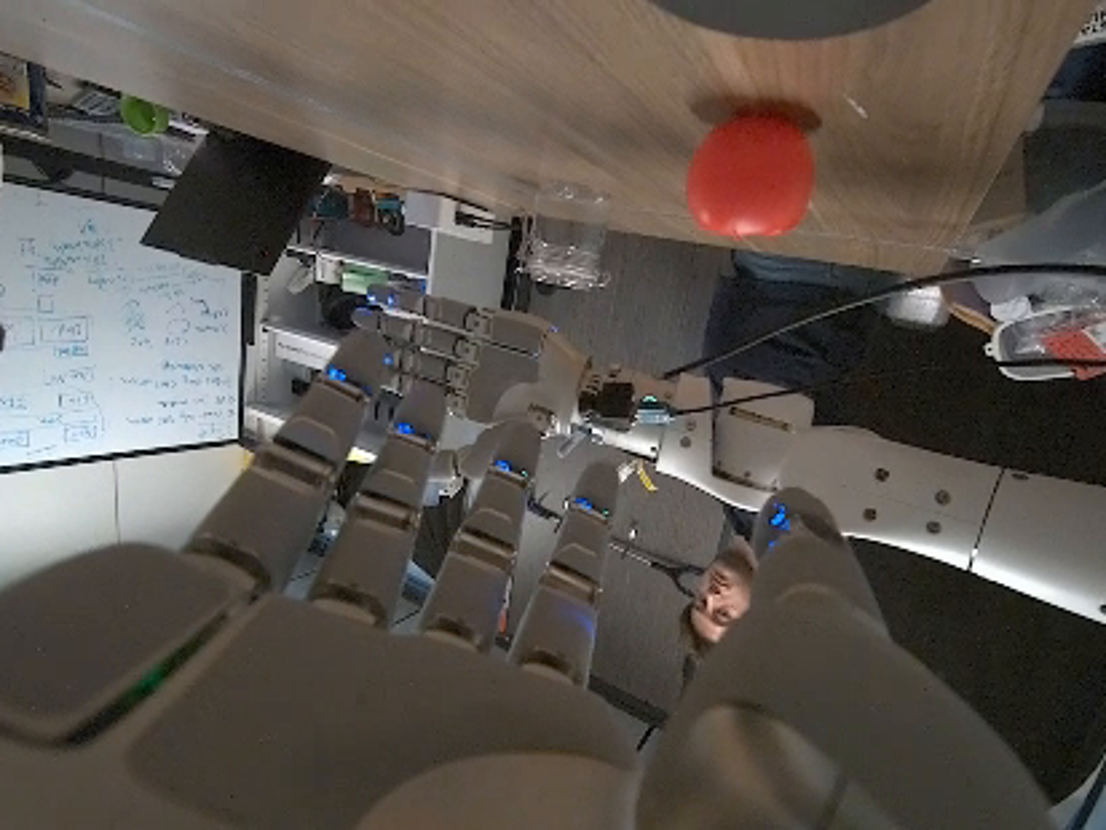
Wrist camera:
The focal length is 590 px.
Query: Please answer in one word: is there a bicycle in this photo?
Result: No
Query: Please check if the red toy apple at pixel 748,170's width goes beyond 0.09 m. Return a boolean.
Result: False
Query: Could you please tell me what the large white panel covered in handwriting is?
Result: A whiteboard
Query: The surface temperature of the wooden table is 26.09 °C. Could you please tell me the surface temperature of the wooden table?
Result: The surface temperature of the wooden table is 26.09 °C.
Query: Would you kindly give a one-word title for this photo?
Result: Robotics
